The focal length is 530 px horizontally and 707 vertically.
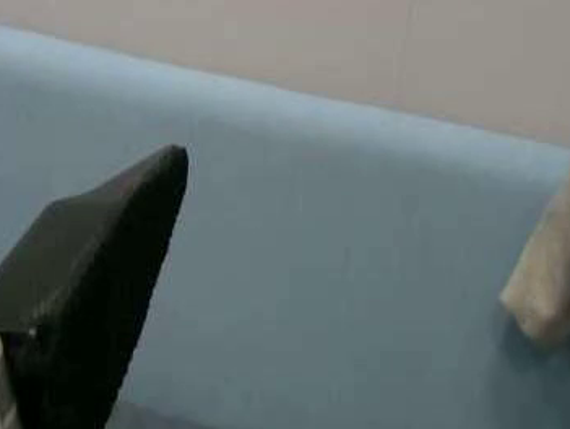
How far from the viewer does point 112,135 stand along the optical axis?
794mm

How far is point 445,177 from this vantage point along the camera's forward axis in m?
0.72

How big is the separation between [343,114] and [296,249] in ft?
0.53

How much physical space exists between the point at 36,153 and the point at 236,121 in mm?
299

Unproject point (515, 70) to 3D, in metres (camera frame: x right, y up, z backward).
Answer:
(0.369, 0.173, -0.801)

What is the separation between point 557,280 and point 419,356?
21.3cm

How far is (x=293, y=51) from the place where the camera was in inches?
33.81

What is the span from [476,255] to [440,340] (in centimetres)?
10.6

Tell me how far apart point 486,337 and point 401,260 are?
0.15 metres

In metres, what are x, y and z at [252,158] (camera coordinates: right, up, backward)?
(-0.045, 0.061, -0.764)

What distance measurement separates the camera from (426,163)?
2.366 ft

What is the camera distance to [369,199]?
0.74m

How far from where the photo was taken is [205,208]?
78.5cm

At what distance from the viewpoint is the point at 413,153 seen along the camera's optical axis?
28.59 inches

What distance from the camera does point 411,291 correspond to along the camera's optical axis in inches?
29.48

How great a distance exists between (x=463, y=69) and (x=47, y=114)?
63.2 cm

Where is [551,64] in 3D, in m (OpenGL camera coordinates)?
(0.424, 0.179, -0.788)

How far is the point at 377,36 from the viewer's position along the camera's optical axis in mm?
829
